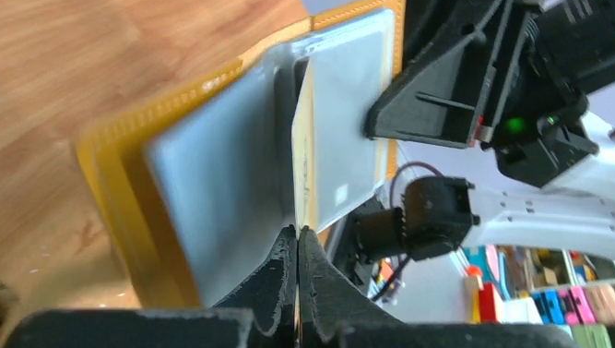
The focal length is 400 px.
which is nearer, the point at 5,215 or the point at 579,148
Tell me briefly.
The point at 5,215 is closest.
the point at 469,291 further from lens than the point at 30,200
yes
Please verify whether the lens is less than 6.8 in from the point at 236,136.
yes
From the camera, how far is the point at 569,114 (inches)? Round it. Tell me briefly.
12 in, roughly.
Can you tell how far the point at 175,155 is from the camera (inches)? Round it. Tell me briefly.
Maybe 4 in.
